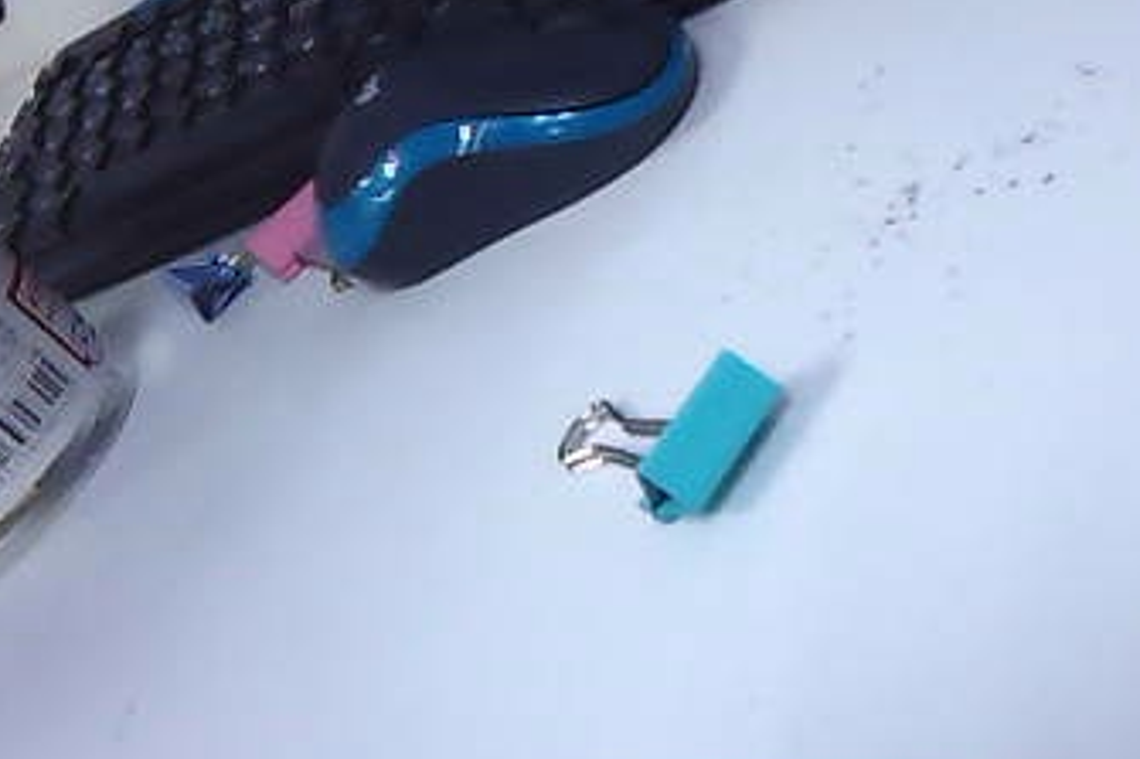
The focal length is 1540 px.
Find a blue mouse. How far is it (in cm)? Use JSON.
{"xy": [471, 131], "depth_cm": 33.8}
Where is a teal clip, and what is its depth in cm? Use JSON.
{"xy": [699, 447], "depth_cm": 24.2}
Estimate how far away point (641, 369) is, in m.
0.288
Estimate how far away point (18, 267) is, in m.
0.370
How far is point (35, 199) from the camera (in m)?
0.495
